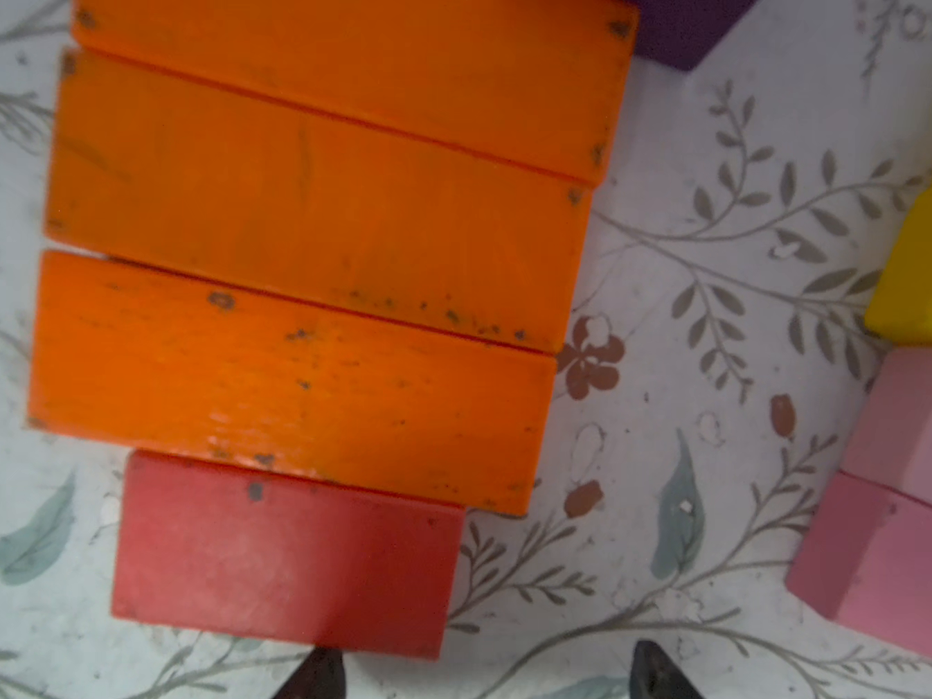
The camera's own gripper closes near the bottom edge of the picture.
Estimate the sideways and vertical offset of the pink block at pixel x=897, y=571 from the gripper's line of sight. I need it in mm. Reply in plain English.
Needs 85 millimetres to the right and 15 millimetres up to point at the pink block at pixel x=897, y=571.

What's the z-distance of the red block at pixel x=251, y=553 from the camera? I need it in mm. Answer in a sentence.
It's 86 millimetres away.

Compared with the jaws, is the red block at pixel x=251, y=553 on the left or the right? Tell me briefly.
Looks like left.

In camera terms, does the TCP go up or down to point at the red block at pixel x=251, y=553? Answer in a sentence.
The gripper should go up.

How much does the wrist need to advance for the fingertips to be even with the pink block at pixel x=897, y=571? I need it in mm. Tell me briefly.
Roughly 11 millimetres ahead of the tips.

